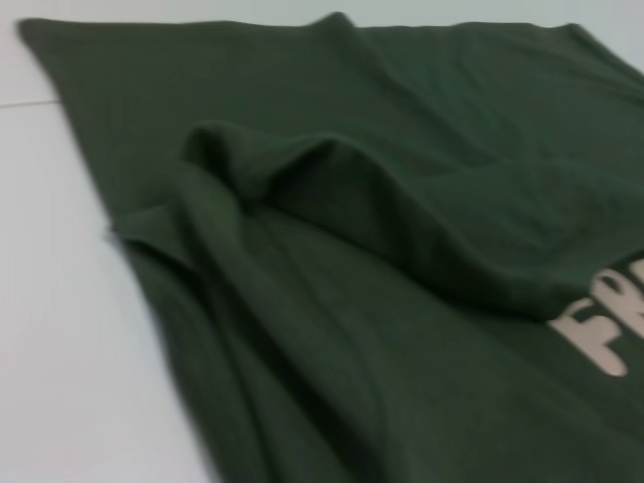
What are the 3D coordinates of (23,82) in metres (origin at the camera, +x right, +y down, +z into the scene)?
(-0.159, -0.090, 0.338)

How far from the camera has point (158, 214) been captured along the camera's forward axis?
267 millimetres

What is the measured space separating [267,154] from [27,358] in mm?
120

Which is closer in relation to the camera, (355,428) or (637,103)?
(355,428)

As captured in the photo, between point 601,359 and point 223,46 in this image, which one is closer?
point 601,359

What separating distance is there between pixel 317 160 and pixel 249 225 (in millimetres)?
45

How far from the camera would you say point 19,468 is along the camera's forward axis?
0.19 metres

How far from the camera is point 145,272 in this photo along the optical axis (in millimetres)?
252

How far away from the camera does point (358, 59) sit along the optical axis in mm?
452

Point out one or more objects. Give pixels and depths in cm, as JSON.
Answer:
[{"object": "soft ridge", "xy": [293, 166], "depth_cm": 26.7}]

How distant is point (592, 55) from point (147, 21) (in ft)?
1.36

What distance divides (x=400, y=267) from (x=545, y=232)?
110mm

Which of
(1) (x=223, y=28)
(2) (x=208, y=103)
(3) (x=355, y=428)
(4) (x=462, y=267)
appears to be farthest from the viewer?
(1) (x=223, y=28)

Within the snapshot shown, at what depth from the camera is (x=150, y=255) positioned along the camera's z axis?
25.9 centimetres

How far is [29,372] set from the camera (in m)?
0.21

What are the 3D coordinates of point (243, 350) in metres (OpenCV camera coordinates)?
(-0.028, 0.040, 0.234)

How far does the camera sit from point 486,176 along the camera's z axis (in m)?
0.38

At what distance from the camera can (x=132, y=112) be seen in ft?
1.10
